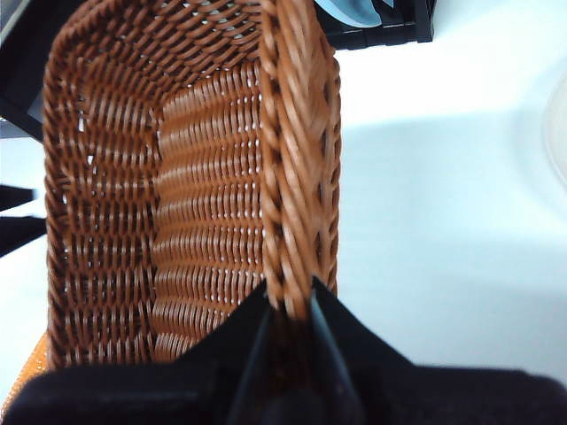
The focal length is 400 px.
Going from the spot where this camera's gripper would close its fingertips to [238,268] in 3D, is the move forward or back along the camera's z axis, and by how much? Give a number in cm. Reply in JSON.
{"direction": "forward", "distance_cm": 7.0}

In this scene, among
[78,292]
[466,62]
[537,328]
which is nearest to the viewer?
[78,292]

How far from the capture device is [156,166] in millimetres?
258

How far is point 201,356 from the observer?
8.2 cm

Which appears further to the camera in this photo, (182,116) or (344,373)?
(182,116)

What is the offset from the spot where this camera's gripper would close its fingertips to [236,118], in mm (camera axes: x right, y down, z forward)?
(-29, -76, 83)

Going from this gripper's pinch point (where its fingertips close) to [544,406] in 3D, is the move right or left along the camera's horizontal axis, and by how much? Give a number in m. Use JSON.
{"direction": "right", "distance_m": 0.034}

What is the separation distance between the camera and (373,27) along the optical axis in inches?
18.08

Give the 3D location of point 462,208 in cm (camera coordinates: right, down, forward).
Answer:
(15.0, -0.2, 34.9)

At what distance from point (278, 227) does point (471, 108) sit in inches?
13.60

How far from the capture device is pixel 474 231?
1.103 feet

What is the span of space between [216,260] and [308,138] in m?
0.120

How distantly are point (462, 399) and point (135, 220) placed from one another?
0.232 meters

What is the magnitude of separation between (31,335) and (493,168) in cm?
56.8

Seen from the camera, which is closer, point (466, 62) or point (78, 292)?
point (78, 292)

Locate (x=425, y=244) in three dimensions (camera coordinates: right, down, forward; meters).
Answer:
(0.117, 0.029, 0.348)

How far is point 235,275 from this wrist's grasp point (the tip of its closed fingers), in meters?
0.076

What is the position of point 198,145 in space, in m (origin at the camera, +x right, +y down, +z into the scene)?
(-0.054, -0.038, 0.233)

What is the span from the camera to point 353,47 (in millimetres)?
488

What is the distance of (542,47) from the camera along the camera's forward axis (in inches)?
15.26

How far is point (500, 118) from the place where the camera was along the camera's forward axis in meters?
0.373

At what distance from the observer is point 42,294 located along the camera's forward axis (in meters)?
0.534

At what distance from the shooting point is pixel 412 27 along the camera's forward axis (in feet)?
1.451

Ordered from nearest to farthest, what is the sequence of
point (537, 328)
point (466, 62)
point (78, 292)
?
1. point (78, 292)
2. point (537, 328)
3. point (466, 62)

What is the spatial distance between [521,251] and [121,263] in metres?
0.292

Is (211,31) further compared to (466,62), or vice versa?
(466,62)

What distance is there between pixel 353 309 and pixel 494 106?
0.764 ft
